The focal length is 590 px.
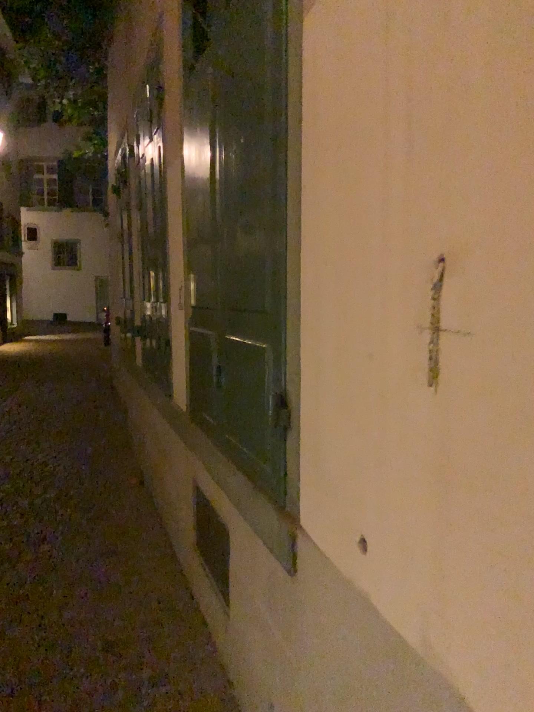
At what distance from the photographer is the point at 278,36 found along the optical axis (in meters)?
1.68

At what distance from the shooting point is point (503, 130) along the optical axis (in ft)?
2.59

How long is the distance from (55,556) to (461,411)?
10.1 ft

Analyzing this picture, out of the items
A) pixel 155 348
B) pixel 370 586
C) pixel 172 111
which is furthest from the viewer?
pixel 155 348

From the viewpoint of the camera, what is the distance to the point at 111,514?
3975 mm

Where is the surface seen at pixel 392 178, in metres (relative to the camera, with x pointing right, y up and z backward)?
(0.23, 0.31, -1.07)

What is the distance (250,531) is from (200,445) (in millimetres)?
798

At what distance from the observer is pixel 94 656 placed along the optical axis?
8.05 feet

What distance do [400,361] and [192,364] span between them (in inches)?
76.7

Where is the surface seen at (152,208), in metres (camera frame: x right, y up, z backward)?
(-0.84, 1.04, -4.40)

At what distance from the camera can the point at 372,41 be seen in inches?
43.9

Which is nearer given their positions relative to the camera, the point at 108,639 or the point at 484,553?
the point at 484,553

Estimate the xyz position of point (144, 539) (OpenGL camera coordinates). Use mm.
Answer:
(-731, -1155, -3570)

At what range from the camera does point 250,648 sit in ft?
6.77

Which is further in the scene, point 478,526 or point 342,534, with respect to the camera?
point 342,534

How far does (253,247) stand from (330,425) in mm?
779

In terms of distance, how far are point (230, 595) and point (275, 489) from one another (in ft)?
2.51

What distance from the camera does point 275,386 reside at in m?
1.75

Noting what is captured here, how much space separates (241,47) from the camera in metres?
1.98

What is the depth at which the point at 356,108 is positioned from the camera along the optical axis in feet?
3.93

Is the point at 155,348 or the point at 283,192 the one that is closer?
the point at 283,192

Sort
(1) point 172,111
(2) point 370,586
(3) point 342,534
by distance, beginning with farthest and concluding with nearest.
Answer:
(1) point 172,111, (3) point 342,534, (2) point 370,586

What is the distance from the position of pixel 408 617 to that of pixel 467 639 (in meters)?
0.18
